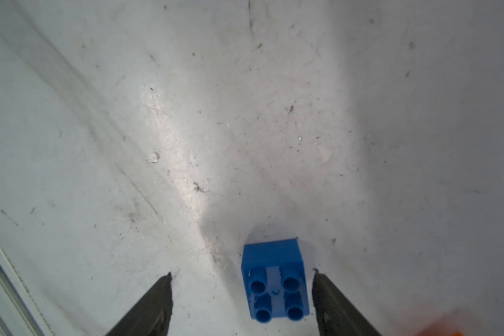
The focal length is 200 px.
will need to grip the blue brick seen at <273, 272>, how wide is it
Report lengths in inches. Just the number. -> 1.2
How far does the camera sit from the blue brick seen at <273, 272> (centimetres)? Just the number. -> 9.9
